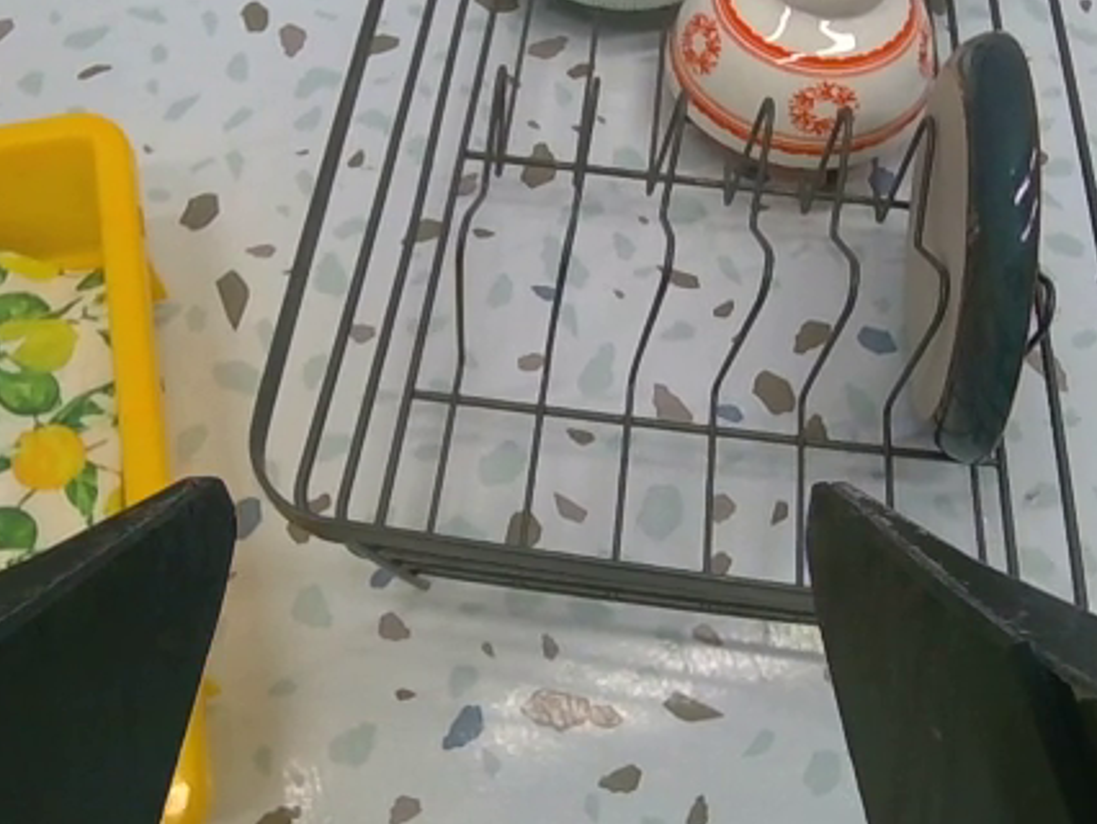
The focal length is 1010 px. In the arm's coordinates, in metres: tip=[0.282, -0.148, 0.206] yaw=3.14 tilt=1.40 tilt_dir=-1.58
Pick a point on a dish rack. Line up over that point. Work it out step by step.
Dish rack: pixel (583, 341)
Where the gripper would land: (515, 747)
Offset right in the picture ≈ 0.022 m
Offset up in the picture ≈ 0.147 m
Picture right, in the arm's axes = (cos(yaw), sin(yaw)) = (cos(3.14), sin(3.14)) = (-1.000, 0.002)
Picture up, in the arm's axes = (-sin(yaw), cos(yaw)) = (-0.002, -1.000)
Move = offset right × picture right + offset up × picture up = 0.022 × (-1.000, 0.002) + 0.147 × (-0.002, -1.000) = (-0.022, -0.147) m
New position = tip + move = (0.282, -0.148) + (-0.022, -0.147) = (0.260, -0.295) m
Distance to move = √((-0.022)² + (-0.147)²) = 0.149 m
Lined up before moving (within 0.02 m)? 0.149 ≥ 0.02, so no
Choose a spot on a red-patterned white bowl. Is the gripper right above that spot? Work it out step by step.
Red-patterned white bowl: pixel (804, 19)
Where the gripper would land: (515, 747)
Offset right in the picture ≈ 0.103 m
Offset up in the picture ≈ 0.245 m
Picture right, in the arm's axes = (cos(yaw), sin(yaw)) = (cos(3.14), sin(3.14)) = (-1.000, 0.002)
Picture up, in the arm's axes = (-sin(yaw), cos(yaw)) = (-0.002, -1.000)
Move = offset right × picture right + offset up × picture up = 0.103 × (-1.000, 0.002) + 0.245 × (-0.002, -1.000) = (-0.103, -0.245) m
New position = tip + move = (0.282, -0.148) + (-0.103, -0.245) = (0.179, -0.393) m
Distance to move = √((-0.103)² + (-0.245)²) = 0.266 m
Lined up (within 0.02 m)? 0.266 ≥ 0.02, so no
